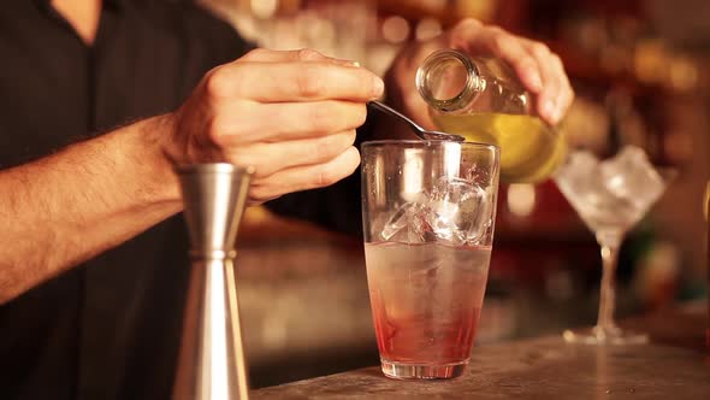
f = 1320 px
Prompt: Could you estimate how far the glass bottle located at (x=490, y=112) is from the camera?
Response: 93.0cm

